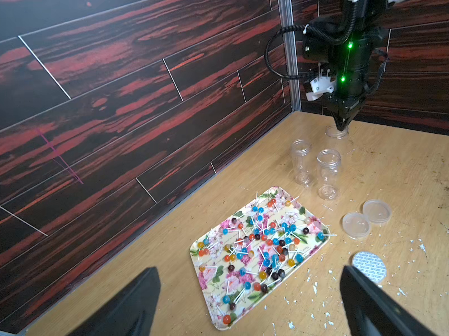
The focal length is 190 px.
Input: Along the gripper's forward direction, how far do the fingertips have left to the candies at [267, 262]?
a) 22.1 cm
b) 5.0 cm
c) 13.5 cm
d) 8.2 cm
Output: a)
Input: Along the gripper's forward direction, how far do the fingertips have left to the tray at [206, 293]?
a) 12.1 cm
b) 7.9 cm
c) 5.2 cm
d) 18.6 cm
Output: d)
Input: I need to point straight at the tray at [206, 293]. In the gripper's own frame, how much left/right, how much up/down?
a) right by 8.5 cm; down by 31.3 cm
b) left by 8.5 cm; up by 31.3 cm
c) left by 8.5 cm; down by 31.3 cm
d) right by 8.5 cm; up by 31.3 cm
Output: c)
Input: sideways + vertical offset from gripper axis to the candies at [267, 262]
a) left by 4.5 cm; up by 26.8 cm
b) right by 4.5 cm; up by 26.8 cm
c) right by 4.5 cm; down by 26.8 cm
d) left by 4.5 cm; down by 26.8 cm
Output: c)
